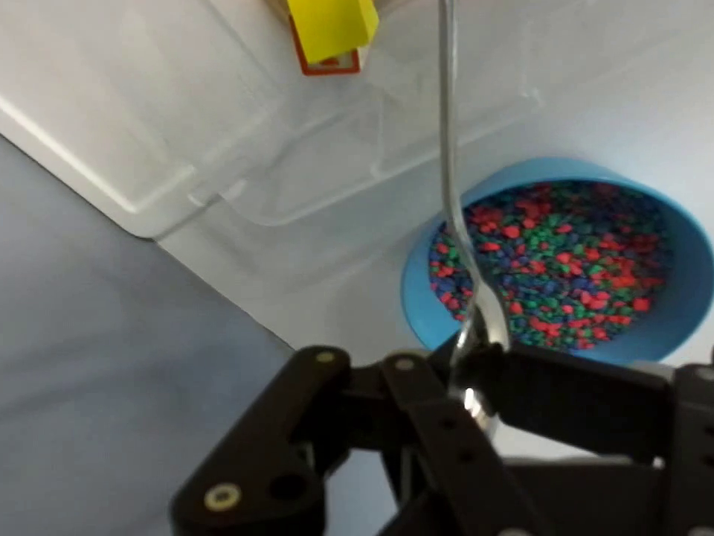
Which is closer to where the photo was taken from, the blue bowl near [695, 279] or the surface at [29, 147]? the blue bowl near [695, 279]
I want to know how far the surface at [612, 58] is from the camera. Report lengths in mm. about 278 millimeters
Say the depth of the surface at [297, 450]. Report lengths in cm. about 9.9 centimeters
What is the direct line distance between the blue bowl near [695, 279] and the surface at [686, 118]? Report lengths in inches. about 3.6 inches
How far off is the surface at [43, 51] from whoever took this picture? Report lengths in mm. about 332 millimeters
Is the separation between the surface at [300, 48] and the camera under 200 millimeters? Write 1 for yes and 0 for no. 0
